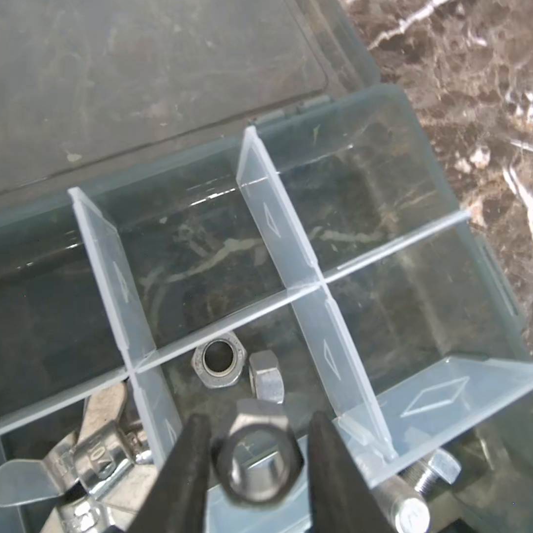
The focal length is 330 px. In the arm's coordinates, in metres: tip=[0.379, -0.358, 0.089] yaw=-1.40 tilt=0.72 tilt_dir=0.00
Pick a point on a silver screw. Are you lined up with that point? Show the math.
Silver screw: pixel (440, 465)
Going straight down, the gripper lands at: (254, 437)
Error right in the picture: about 0.091 m
Error up in the picture: about -0.028 m
Picture right, in the arm's axes = (cos(yaw), sin(yaw)) = (cos(-1.40), sin(-1.40)) = (0.170, -0.985)
Picture up, in the arm's axes = (-sin(yaw), cos(yaw)) = (0.985, 0.170)
Move = error right * picture right + error up * picture up = 0.091 * (0.170, -0.985) + (-0.028) * (0.985, 0.170) = (-0.012, -0.094) m
Target = tip + move = (0.379, -0.358) + (-0.012, -0.094) = (0.367, -0.452) m
Length of the move = sqrt((-0.012)^2 + (-0.094)^2) = 0.095 m
Lined up (within 0.02 m)? 0.095 >= 0.02, so no
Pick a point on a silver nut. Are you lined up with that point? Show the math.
Silver nut: pixel (217, 361)
Going straight down, the gripper lands at: (254, 437)
Error right in the picture: about -0.008 m
Error up in the picture: about 0.015 m
Picture right, in the arm's axes = (cos(yaw), sin(yaw)) = (cos(-1.40), sin(-1.40)) = (0.170, -0.985)
Picture up, in the arm's axes = (-sin(yaw), cos(yaw)) = (0.985, 0.170)
Move = error right * picture right + error up * picture up = -0.008 * (0.170, -0.985) + 0.015 * (0.985, 0.170) = (0.013, 0.010) m
Target = tip + move = (0.379, -0.358) + (0.013, 0.010) = (0.392, -0.348) m
Length of the move = sqrt(0.013^2 + 0.010^2) = 0.016 m
Lined up (within 0.02 m)? 0.016 < 0.02, so yes
